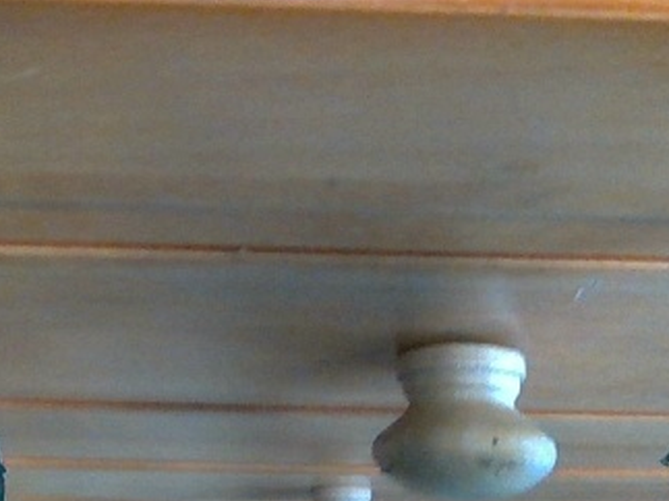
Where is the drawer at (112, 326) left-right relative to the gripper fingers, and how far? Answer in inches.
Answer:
1.0 inches left
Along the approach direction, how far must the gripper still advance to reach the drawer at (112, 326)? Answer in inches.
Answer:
0.5 inches
